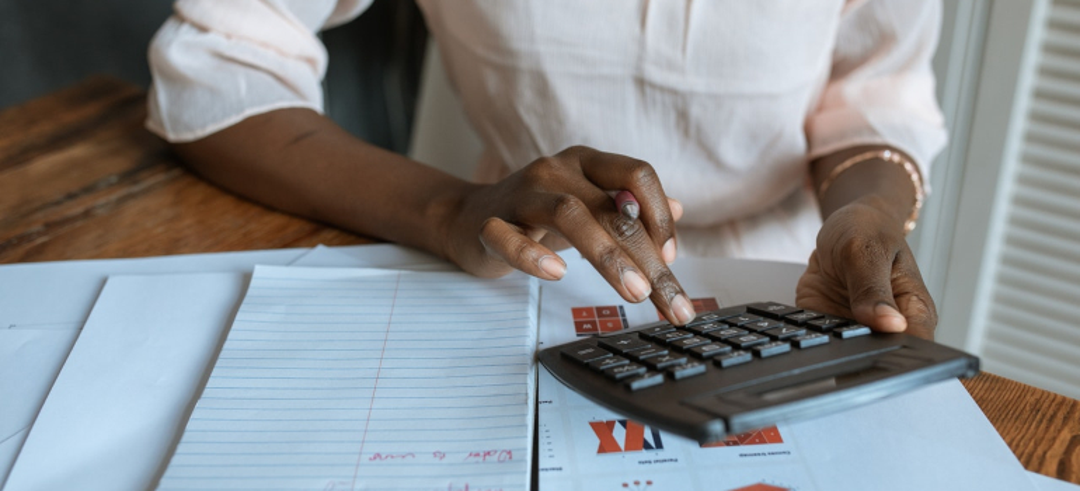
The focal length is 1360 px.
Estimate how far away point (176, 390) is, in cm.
59.7
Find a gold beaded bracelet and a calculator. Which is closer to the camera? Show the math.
Gold beaded bracelet: pixel (889, 159), depth ≈ 83.0 cm
Calculator: pixel (749, 369), depth ≈ 55.1 cm
Compare the depths: 55.1 < 83.0
Answer: calculator
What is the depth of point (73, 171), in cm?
82.6
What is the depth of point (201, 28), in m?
0.80
